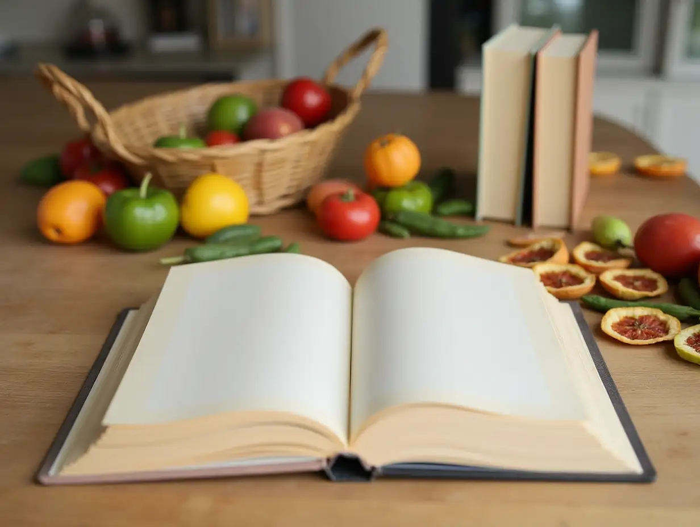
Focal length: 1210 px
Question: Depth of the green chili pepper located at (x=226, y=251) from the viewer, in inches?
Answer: ~41.0 in

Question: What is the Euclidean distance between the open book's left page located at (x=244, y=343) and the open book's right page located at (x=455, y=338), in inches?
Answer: ~5.7 in

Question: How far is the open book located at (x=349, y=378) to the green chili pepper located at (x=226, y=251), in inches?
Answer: ~10.1 in

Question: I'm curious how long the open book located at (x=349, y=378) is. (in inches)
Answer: ~13.4 in

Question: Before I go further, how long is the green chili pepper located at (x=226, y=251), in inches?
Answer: ~4.2 in

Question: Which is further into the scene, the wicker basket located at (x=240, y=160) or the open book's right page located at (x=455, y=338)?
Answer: the wicker basket

